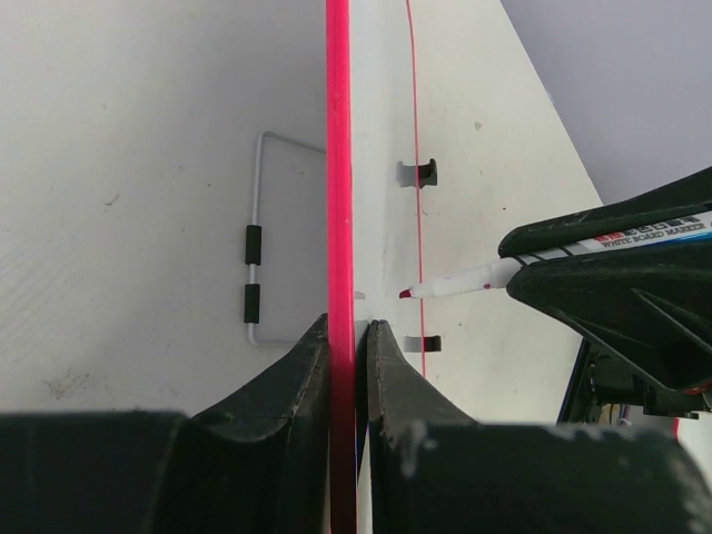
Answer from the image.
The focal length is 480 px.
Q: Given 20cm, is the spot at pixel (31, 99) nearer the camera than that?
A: no
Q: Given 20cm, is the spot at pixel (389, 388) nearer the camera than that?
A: yes
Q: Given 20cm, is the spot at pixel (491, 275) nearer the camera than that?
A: yes
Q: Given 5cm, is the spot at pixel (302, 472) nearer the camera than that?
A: no
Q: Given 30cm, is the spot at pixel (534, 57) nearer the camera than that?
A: no
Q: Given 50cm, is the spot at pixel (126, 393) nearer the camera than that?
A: yes
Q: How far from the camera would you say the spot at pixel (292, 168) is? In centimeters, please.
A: Estimated at 36.0cm.
